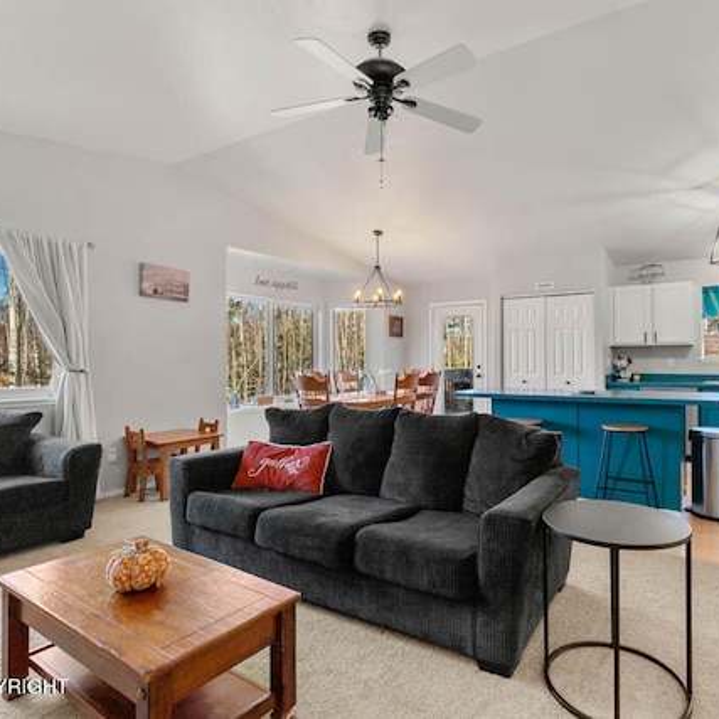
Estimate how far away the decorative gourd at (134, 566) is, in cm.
171.4
